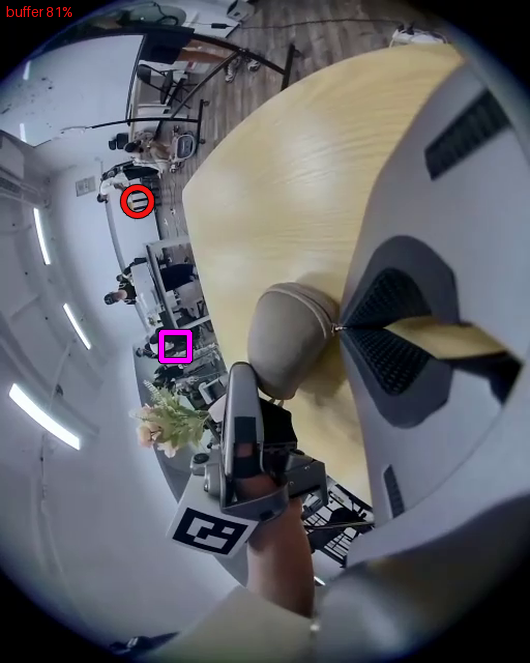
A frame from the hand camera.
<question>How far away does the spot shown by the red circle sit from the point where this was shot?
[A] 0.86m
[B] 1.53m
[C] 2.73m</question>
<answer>C</answer>
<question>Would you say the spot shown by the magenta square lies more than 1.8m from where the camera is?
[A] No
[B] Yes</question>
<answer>B</answer>
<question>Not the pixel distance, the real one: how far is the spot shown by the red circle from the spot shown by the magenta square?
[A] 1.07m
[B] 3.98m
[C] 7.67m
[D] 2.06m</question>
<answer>B</answer>
